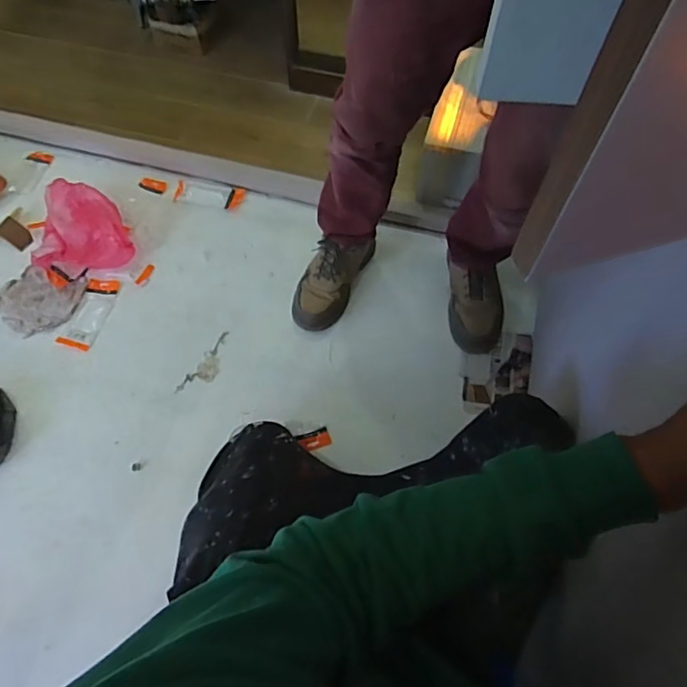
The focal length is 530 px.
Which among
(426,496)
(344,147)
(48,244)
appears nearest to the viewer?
(426,496)

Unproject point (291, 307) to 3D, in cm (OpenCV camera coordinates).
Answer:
(-11.1, -7.7, 112.3)

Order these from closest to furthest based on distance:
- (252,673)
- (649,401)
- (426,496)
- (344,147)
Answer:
(252,673) < (426,496) < (649,401) < (344,147)

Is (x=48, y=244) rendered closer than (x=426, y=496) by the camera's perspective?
No

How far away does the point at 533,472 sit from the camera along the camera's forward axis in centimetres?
33.7

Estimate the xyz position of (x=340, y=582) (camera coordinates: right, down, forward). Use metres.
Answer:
(-0.002, 0.154, 0.343)

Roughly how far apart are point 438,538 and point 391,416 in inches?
27.58

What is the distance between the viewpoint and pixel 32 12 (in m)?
2.157

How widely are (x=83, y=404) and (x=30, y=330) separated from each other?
0.225 m

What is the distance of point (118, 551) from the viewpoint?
35.68 inches

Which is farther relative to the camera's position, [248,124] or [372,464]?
[248,124]

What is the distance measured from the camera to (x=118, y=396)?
1042 mm

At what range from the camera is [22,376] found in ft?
3.485

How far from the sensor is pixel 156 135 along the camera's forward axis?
6.210 ft

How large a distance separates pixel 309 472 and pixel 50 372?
0.634 m

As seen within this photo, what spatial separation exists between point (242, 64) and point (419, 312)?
4.734 feet

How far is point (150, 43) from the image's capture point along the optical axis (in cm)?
207.7

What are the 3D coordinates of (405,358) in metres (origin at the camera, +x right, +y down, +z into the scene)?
(0.129, 0.030, 1.102)

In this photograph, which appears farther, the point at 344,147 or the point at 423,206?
the point at 423,206

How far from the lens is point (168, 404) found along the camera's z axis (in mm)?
1040

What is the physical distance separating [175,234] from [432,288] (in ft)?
1.998

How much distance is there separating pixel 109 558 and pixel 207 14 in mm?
1975

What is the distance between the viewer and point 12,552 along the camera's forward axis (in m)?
0.894
